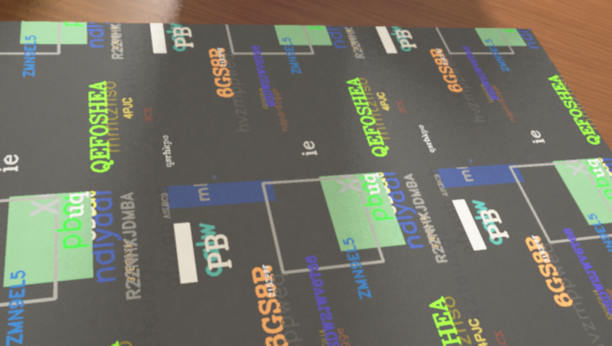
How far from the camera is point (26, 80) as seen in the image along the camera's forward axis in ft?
0.64

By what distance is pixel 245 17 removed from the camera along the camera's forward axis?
270 mm

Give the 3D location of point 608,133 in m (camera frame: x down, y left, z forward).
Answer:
(-0.018, -0.139, 0.272)

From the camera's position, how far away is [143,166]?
0.18 metres

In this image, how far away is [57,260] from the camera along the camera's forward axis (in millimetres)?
160

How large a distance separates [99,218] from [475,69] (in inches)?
6.41

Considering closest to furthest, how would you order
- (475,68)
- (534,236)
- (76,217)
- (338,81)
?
(76,217) → (534,236) → (338,81) → (475,68)

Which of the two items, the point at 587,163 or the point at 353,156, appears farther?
the point at 587,163

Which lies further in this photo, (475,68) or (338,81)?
(475,68)

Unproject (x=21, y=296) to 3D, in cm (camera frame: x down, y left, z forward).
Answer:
(3.2, 7.3, 15.3)

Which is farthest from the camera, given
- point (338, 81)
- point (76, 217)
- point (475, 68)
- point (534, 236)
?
point (475, 68)

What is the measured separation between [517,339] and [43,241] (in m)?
0.14

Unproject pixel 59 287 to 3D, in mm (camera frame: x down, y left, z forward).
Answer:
(30, 65, 156)

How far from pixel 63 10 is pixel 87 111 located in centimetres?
7.9

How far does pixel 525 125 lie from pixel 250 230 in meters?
0.12

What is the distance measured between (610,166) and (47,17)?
0.23 m

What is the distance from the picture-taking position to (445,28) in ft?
0.86

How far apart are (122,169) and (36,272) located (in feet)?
0.13

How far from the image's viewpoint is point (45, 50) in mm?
206

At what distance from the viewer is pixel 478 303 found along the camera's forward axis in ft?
0.59

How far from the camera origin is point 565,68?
0.973ft

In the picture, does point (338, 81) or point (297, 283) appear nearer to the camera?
point (297, 283)

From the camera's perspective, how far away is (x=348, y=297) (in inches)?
6.76
